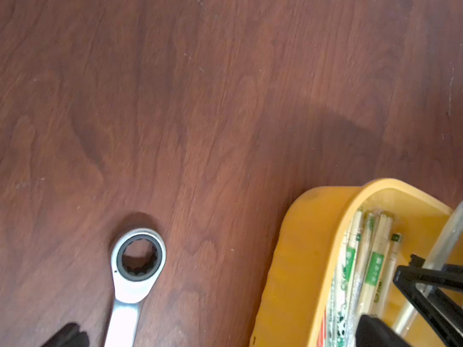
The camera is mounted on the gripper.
Quick one: lateral offset from the jaws to the silver wrench seen at 131,270?
Answer:
Estimate: 5.6 centimetres to the left.
Is the silver wrench seen at 131,270 still farther away than 3.5 centimetres along the line the tool tip is pointing? Answer yes or no.
Answer:
Yes.
